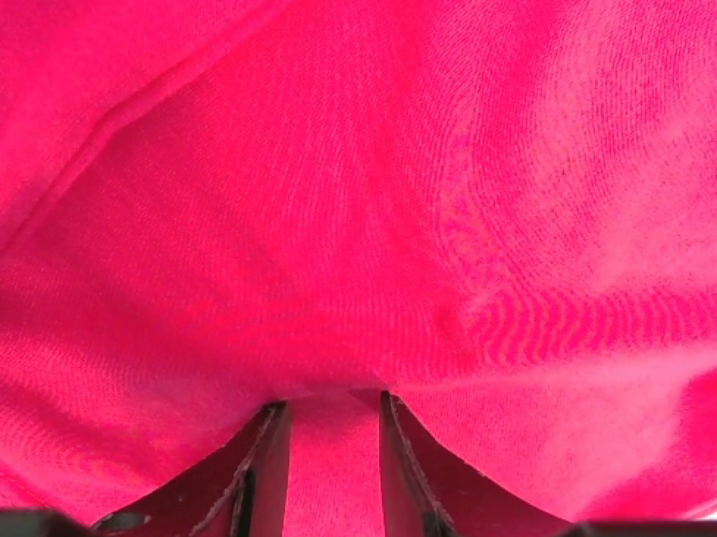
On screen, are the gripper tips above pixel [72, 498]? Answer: yes
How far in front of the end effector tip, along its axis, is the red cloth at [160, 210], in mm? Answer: 13 mm
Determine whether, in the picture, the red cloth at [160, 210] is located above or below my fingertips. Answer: above
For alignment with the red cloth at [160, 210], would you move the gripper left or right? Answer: left
